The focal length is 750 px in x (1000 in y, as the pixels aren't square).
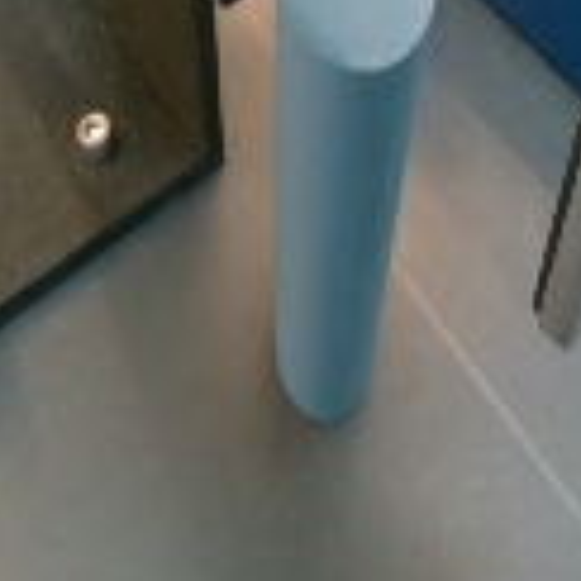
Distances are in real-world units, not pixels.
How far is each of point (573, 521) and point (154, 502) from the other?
4.29 inches

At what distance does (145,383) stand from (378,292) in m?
0.07

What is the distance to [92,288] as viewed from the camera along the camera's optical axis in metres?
0.22

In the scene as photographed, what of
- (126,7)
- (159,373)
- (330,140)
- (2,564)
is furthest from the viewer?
(126,7)

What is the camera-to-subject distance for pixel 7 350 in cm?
21.1

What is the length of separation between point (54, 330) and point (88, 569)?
0.172ft

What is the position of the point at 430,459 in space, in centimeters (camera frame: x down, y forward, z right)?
(3.4, 19.8, 3.8)

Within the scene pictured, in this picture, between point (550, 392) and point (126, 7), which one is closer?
point (550, 392)

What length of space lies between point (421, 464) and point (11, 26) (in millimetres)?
171

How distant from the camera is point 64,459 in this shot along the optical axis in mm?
199

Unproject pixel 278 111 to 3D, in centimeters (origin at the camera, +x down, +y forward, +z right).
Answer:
(-2.6, 14.2, -0.2)

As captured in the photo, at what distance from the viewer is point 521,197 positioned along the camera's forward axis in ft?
0.77

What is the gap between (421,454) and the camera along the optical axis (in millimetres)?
199

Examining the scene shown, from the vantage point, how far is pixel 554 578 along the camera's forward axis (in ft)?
0.61

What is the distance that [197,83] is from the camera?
212mm

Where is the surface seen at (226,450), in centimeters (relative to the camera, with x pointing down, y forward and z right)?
(3.1, 20.0, -1.6)

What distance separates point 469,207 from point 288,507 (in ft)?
0.30

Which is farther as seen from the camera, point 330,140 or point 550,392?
point 550,392

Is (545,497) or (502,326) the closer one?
(545,497)

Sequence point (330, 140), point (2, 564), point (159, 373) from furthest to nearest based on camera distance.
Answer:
point (159, 373) → point (2, 564) → point (330, 140)

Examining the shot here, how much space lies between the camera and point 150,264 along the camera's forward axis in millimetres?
223

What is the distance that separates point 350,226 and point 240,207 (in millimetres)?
90

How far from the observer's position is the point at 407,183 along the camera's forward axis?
0.774 ft
